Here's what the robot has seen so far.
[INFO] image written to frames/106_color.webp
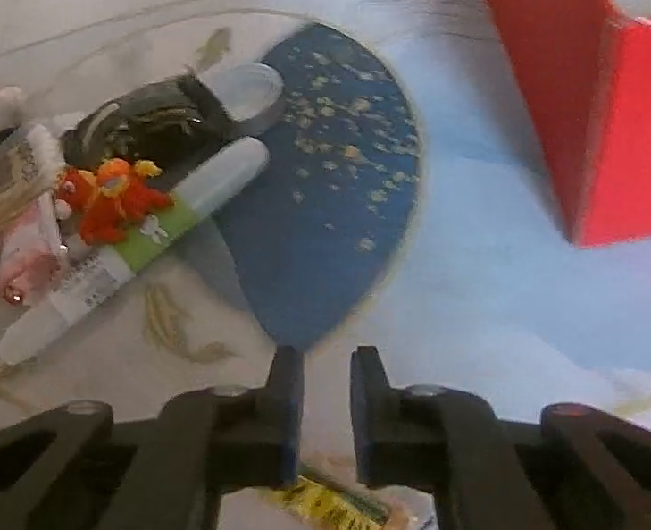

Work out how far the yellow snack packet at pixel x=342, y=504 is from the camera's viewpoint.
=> 19.6 centimeters
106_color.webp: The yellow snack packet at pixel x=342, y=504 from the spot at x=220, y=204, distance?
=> 13.5 centimeters
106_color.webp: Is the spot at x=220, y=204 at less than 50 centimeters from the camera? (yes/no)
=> yes
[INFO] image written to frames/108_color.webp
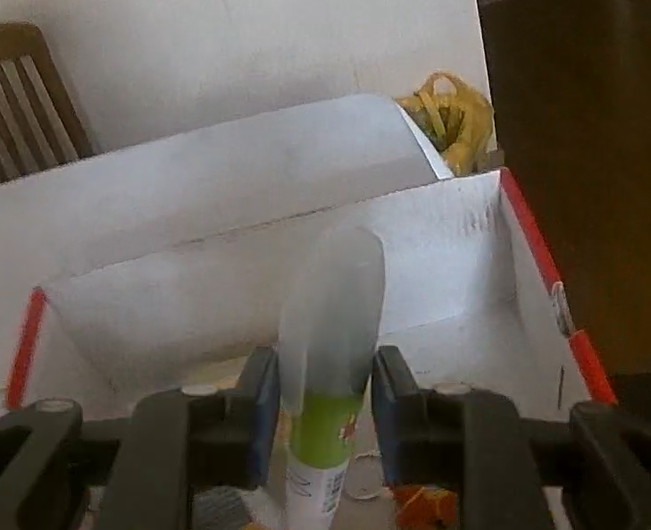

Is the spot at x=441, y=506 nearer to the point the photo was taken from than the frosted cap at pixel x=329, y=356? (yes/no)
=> no
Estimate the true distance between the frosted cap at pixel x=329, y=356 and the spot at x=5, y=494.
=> 7.4 centimeters
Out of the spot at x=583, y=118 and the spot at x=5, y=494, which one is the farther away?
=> the spot at x=583, y=118
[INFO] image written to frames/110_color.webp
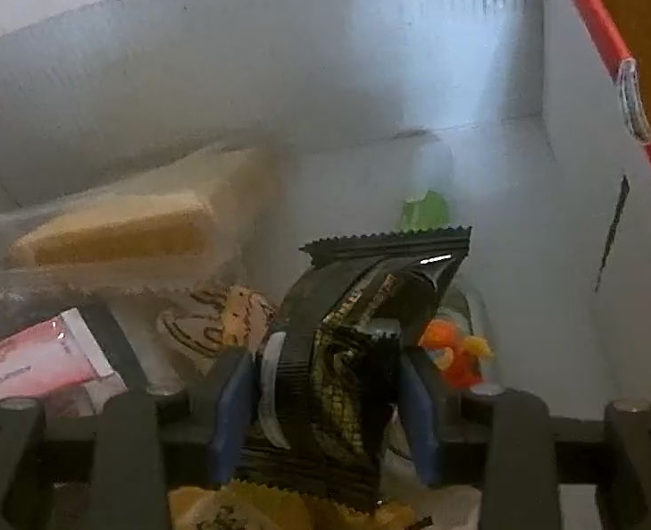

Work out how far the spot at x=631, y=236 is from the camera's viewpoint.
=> 18.0 centimeters
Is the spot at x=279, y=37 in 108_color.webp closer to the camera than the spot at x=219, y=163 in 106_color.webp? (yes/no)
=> no
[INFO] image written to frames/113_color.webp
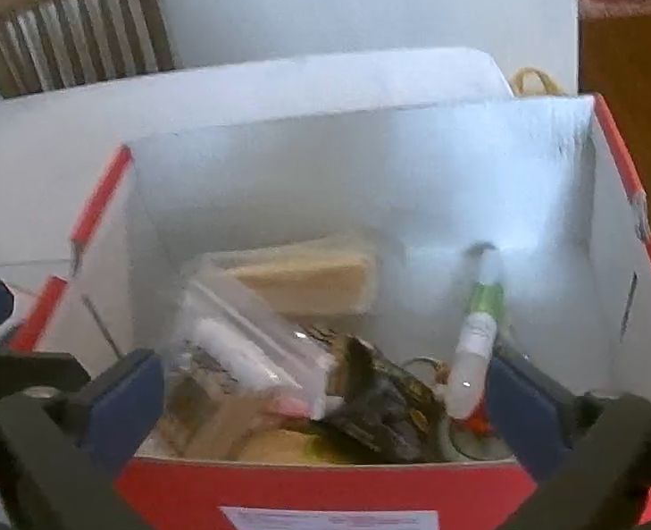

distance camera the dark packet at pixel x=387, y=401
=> 27.9 centimeters
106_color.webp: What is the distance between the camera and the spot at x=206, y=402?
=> 9.5 centimeters
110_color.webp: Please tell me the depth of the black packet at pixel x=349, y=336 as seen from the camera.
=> 13.3 centimeters
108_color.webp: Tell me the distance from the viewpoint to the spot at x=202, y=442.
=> 9.3 centimeters
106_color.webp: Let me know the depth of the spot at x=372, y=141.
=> 28.4 centimeters
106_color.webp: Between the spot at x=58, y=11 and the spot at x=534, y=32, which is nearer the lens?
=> the spot at x=534, y=32
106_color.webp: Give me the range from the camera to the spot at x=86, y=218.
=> 25.6 centimeters
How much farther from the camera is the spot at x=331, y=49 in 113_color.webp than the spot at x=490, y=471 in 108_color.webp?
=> 126.0 centimeters
